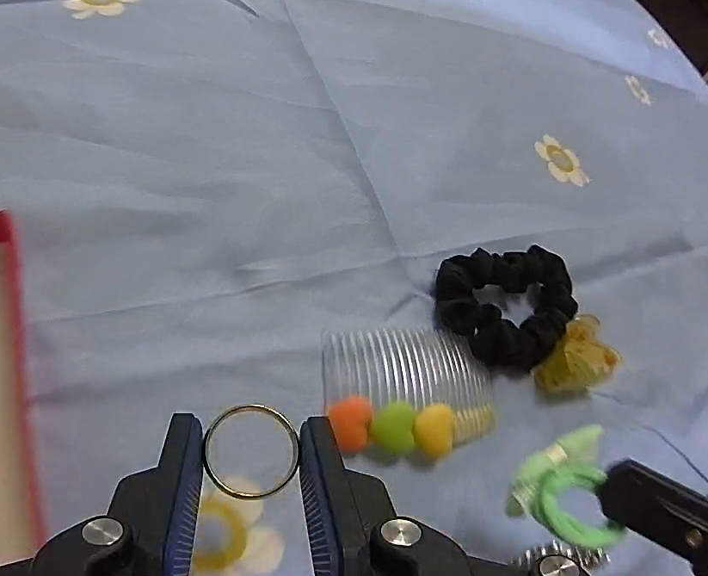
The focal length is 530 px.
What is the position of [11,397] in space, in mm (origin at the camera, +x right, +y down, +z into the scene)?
(-114, 37, 149)

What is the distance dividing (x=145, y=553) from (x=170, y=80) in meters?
0.24

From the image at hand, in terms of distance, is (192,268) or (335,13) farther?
(335,13)

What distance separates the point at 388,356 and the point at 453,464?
0.05 meters

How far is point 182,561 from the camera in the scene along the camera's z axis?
0.08m

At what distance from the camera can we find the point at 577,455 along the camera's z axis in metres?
0.16

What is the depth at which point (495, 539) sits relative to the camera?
19.9 cm

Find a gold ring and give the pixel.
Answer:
[252, 449]

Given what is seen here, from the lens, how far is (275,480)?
176 mm

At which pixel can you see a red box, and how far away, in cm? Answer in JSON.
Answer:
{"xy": [12, 281], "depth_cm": 14.8}

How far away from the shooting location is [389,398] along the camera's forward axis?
21.0 centimetres

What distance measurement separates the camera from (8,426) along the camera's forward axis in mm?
144

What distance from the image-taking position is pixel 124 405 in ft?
0.55

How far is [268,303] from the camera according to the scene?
211 millimetres

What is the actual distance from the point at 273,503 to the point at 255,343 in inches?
2.41

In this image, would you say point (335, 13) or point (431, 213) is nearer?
point (431, 213)

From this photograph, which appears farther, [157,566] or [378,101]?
[378,101]

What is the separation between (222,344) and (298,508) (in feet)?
0.22

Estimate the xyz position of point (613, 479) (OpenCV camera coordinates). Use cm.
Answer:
(9.3, 6.4, 16.0)
